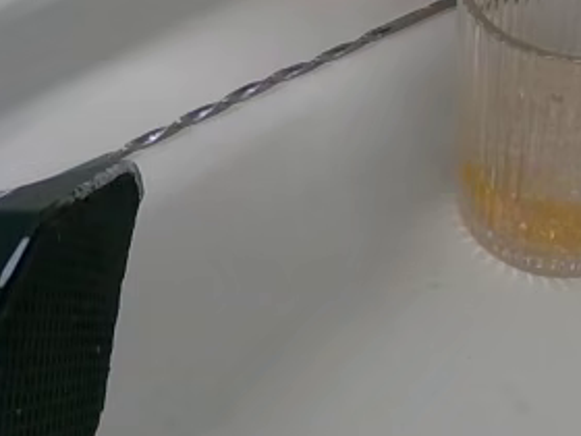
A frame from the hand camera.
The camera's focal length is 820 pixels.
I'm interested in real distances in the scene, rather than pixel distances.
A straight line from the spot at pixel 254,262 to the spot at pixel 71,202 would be 7.7 inches long.
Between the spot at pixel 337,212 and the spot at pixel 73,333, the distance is 8.2 inches.
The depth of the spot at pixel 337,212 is 11.3 inches.
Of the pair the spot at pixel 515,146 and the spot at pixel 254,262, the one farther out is the spot at pixel 254,262.
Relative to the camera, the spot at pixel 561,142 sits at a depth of 8.7 inches.
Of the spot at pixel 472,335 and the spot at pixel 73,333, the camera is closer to the spot at pixel 73,333.
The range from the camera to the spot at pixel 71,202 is 3.2 inches.
